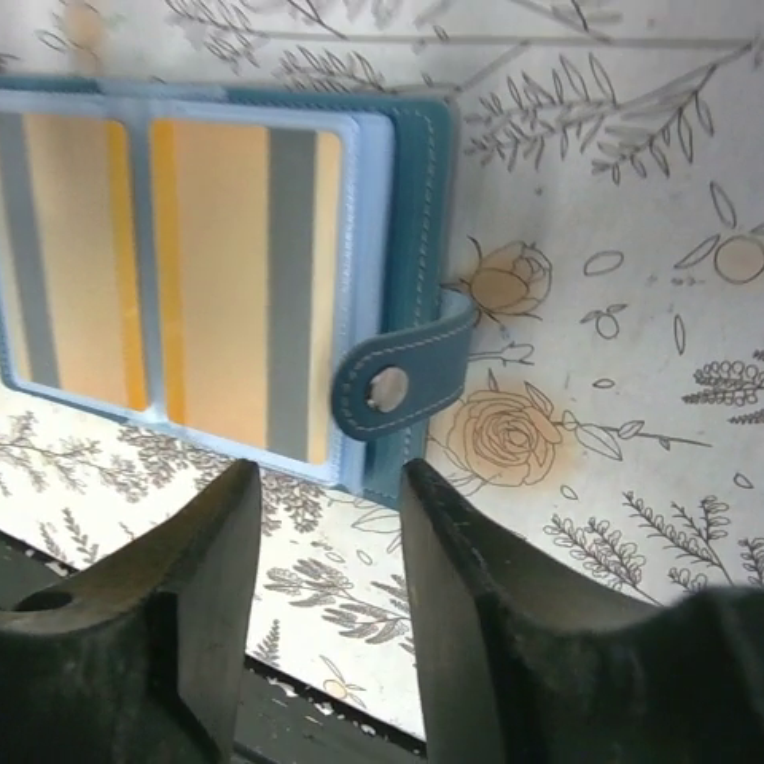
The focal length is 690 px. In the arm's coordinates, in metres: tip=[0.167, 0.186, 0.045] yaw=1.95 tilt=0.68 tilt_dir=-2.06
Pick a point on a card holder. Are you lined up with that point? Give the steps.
Card holder: pixel (206, 222)
Where the gripper would land if lowered vertically: (401, 409)
Gap right in the image: about -0.048 m
Gap up in the image: about 0.048 m
Image right, in the arm's axes = (cos(yaw), sin(yaw)) = (cos(1.95), sin(1.95)) = (-0.370, 0.929)
Image up, in the arm's axes = (-sin(yaw), cos(yaw)) = (-0.929, -0.370)
Move = gap right * image right + gap up * image up = -0.048 * (-0.370, 0.929) + 0.048 * (-0.929, -0.370) = (-0.027, -0.062) m
Goal = tip + move = (0.167, 0.186) + (-0.027, -0.062) = (0.140, 0.124) m
Distance to move = sqrt((-0.027)^2 + (-0.062)^2) = 0.068 m
Lined up (within 0.02 m)? 0.068 >= 0.02, so no
